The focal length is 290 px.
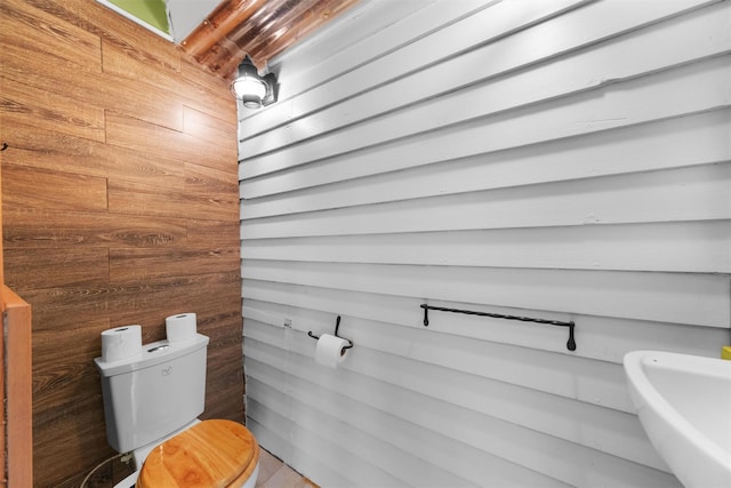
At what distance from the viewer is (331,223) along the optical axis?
5.03 ft

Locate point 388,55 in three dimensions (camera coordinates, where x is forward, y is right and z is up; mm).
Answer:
(1289, 104, 833)

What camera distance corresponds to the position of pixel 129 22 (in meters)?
1.47

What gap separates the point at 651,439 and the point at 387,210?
1.04m

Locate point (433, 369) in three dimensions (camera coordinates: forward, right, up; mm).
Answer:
(1234, 288, -532)

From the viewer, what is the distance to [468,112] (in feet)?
3.62

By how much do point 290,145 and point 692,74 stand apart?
1606mm

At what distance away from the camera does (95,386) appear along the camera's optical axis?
1.36m

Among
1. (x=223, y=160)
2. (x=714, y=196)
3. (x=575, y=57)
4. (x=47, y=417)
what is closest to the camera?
(x=714, y=196)

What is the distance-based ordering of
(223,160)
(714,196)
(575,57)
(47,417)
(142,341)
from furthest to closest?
1. (223,160)
2. (142,341)
3. (47,417)
4. (575,57)
5. (714,196)

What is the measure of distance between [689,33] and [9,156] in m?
2.30

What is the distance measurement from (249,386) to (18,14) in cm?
216

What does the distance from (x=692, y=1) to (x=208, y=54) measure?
203cm

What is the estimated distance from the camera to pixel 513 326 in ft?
3.44

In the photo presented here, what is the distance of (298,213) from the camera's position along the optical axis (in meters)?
1.69

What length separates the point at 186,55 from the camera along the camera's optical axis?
1688mm

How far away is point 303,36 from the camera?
60.4 inches

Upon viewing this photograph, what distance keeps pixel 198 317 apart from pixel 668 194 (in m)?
2.15

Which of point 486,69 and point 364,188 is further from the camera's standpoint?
point 364,188

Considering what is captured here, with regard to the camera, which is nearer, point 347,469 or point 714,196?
point 714,196

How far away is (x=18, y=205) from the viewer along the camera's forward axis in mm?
1167

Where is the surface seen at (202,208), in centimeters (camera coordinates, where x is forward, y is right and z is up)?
(177, -99, 22)

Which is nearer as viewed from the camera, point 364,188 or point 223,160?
point 364,188
